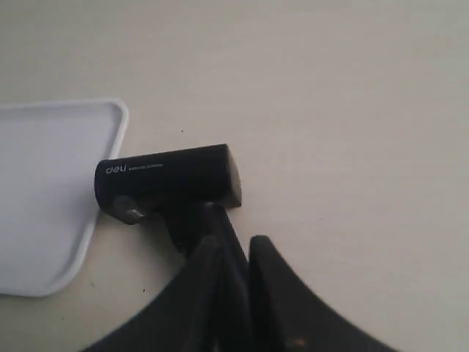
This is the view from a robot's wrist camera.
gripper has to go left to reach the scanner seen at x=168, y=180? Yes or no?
yes
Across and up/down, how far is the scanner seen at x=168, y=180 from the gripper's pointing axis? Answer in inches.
left: 1.7, down: 0.9
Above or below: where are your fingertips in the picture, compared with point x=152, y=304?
above
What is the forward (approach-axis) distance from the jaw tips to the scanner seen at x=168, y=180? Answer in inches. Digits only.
4.9
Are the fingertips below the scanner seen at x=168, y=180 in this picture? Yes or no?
yes
